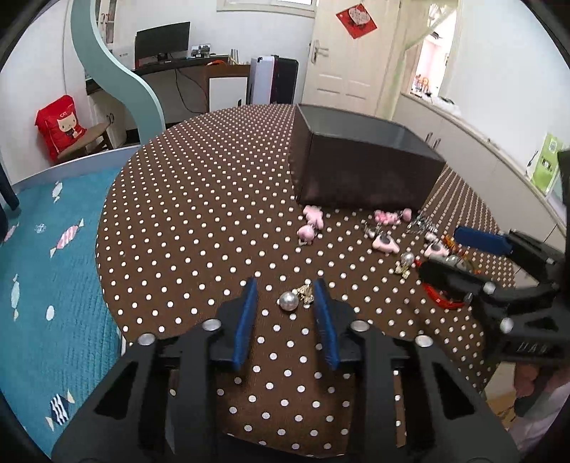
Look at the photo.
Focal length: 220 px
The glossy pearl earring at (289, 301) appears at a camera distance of 121mm.
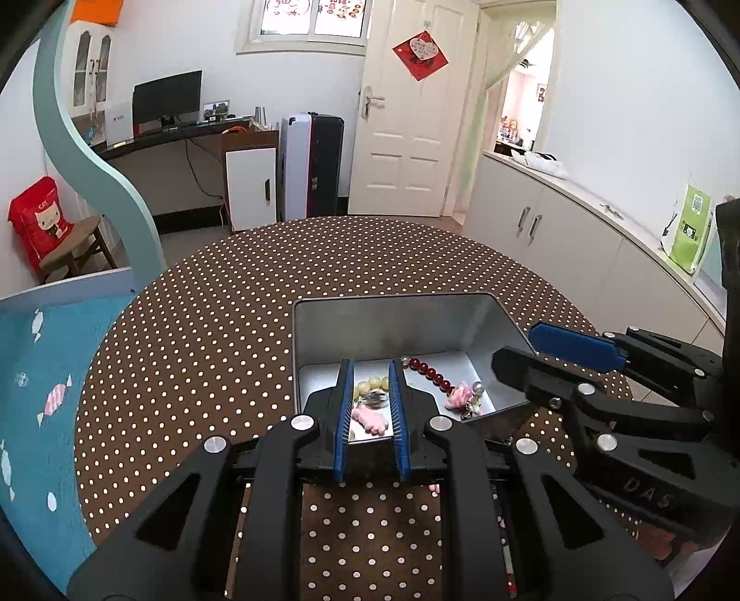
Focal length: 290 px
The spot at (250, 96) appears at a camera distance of 1413mm.
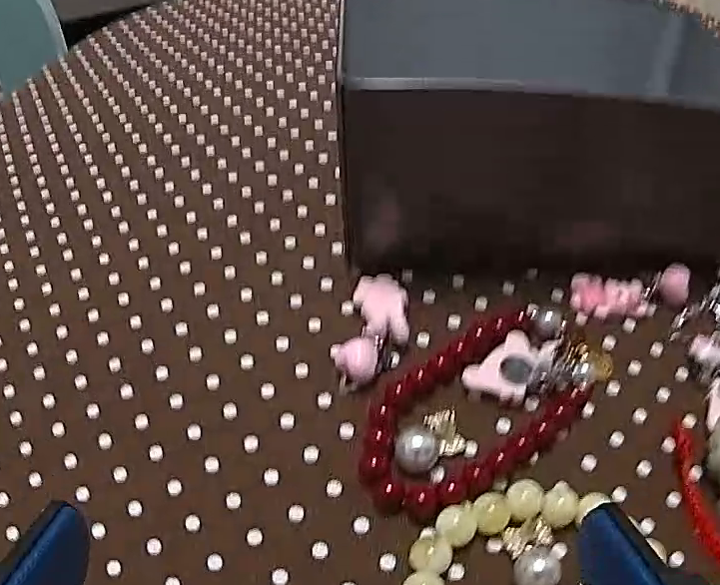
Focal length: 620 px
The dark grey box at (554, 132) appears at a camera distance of 160mm.
